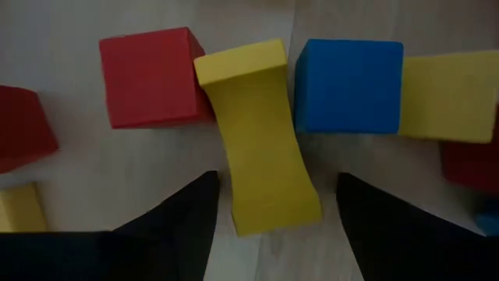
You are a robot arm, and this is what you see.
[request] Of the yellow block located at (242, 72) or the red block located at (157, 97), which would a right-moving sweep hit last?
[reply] The yellow block
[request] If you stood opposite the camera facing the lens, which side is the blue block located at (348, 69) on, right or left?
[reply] Left
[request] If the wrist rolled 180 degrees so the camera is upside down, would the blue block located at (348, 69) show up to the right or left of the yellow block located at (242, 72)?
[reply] Left
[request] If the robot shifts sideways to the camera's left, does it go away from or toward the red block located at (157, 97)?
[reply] Toward
